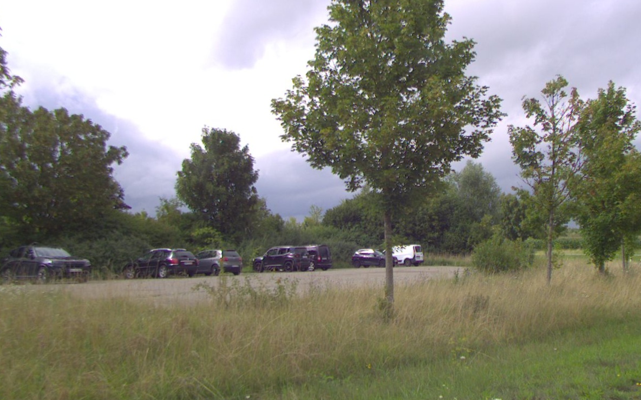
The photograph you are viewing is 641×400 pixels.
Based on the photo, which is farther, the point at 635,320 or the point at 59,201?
the point at 59,201

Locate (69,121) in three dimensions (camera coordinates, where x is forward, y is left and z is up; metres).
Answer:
(33.05, 14.78, 4.40)

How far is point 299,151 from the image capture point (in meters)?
10.2

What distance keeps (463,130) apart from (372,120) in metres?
1.98

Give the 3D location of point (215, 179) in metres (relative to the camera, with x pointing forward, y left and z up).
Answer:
(42.98, 8.14, 1.48)

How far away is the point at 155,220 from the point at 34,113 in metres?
10.5

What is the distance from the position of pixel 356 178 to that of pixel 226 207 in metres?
32.7

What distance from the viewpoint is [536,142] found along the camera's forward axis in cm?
1639

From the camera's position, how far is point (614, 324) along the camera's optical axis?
34.2ft

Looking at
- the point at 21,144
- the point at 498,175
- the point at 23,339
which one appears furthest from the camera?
the point at 498,175

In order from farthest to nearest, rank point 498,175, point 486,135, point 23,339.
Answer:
point 498,175 > point 486,135 > point 23,339

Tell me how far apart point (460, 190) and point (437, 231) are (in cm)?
954

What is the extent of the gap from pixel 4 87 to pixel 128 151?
2763 centimetres

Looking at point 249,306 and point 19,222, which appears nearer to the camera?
point 249,306

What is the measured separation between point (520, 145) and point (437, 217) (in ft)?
129

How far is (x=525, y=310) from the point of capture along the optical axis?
1007 centimetres

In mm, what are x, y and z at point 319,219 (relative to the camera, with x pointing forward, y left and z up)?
(58706, 38, -2050)

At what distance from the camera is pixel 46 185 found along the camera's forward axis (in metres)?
32.2

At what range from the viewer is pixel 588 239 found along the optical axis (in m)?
20.9

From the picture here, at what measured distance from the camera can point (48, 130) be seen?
3027cm

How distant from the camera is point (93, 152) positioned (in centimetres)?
3200

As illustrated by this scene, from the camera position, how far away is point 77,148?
31.0 m

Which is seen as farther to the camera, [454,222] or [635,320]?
[454,222]
